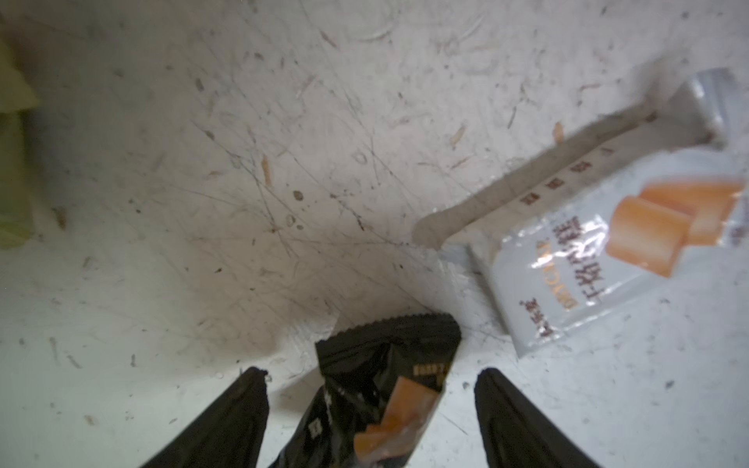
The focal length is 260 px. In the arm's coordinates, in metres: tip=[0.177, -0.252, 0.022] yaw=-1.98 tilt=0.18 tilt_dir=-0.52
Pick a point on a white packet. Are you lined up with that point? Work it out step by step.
White packet: pixel (608, 252)
Going straight down, the gripper lands at: (373, 380)
Error right in the picture ≈ 0.072 m
Error up in the picture ≈ 0.047 m
Picture right, in the arm's axes = (cos(yaw), sin(yaw)) = (cos(-1.98), sin(-1.98)) = (-0.398, -0.917)
Picture up, in the arm's axes = (-sin(yaw), cos(yaw)) = (0.917, -0.398)
Move = error right × picture right + error up × picture up = 0.072 × (-0.398, -0.917) + 0.047 × (0.917, -0.398) = (0.014, -0.085) m
Goal = tip + move = (0.177, -0.252) + (0.014, -0.085) = (0.191, -0.337) m
Distance to move = √(0.014² + (-0.085)²) = 0.086 m
Lined up (within 0.02 m)? 0.086 ≥ 0.02, so no
